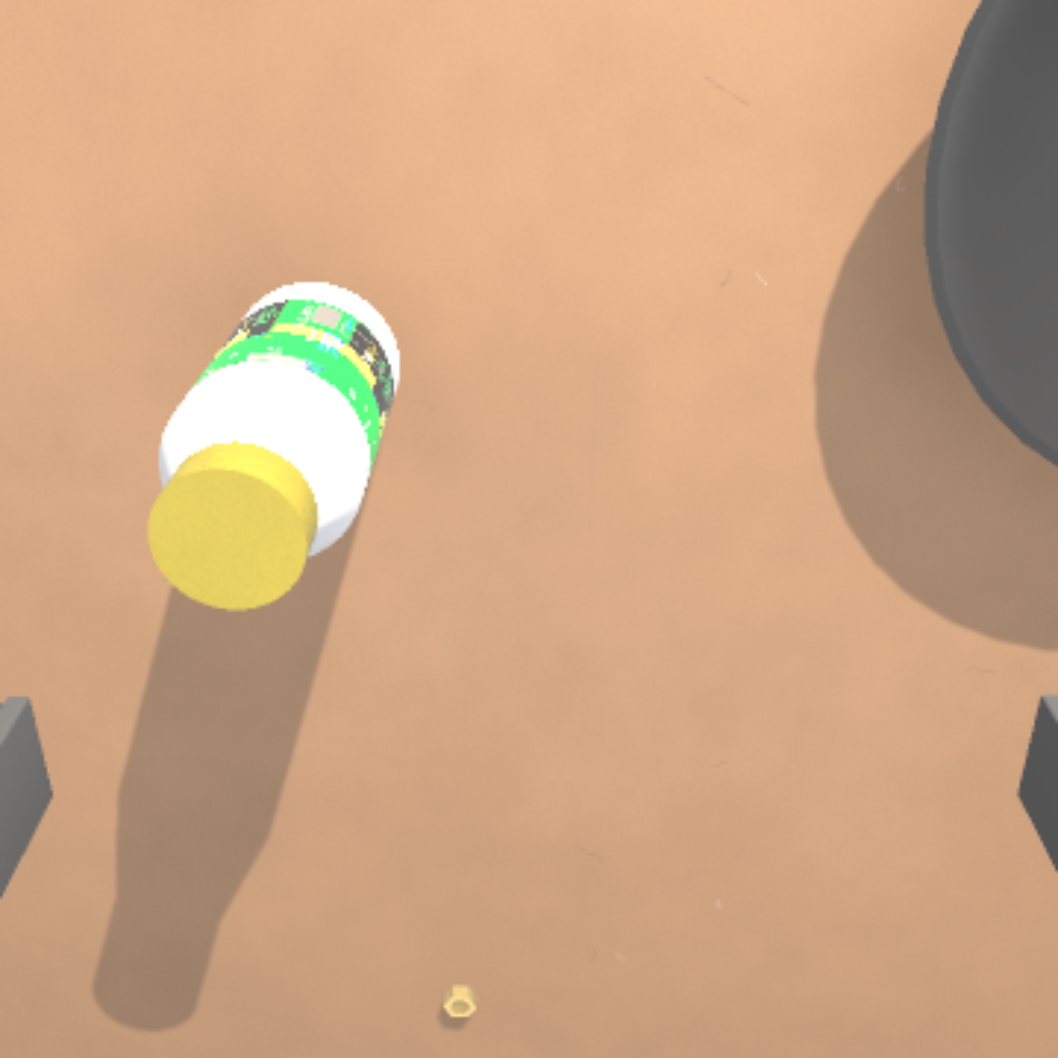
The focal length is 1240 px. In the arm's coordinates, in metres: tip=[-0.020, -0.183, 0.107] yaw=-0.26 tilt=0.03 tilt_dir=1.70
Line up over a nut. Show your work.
Nut: at (459, 1006)
Spot straight below the gripper: (546, 246)
Gap right in the image: about -0.030 m
Gap up in the image: about -0.263 m
Image right, in the arm's axes = (cos(yaw), sin(yaw)) = (cos(-0.26), sin(-0.26)) = (0.966, -0.257)
Image up, in the arm's axes = (-sin(yaw), cos(yaw)) = (0.257, 0.966)
Move = gap right * image right + gap up * image up = -0.030 * (0.966, -0.257) + (-0.263) * (0.257, 0.966) = (-0.097, -0.246) m
Target = tip + move = (-0.020, -0.183) + (-0.097, -0.246) = (-0.117, -0.429) m
Length of the move = sqrt((-0.097)^2 + (-0.246)^2) = 0.264 m
Lined up before moving (within 0.02 m)? 0.264 >= 0.02, so no
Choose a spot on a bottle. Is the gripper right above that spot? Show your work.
Bottle: at (274, 445)
Spot straight below the gripper: (546, 246)
Gap right in the image: about -0.053 m
Gap up in the image: about -0.017 m
Image right, in the arm's axes = (cos(yaw), sin(yaw)) = (cos(-0.26), sin(-0.26)) = (0.966, -0.257)
Image up, in the arm's axes = (-sin(yaw), cos(yaw)) = (0.257, 0.966)
Move = gap right * image right + gap up * image up = -0.053 * (0.966, -0.257) + (-0.017) * (0.257, 0.966) = (-0.056, -0.003) m
Target = tip + move = (-0.020, -0.183) + (-0.056, -0.003) = (-0.076, -0.186) m
Length of the move = sqrt((-0.056)^2 + (-0.003)^2) = 0.056 m
Lined up (within 0.02 m)? 0.056 >= 0.02, so no
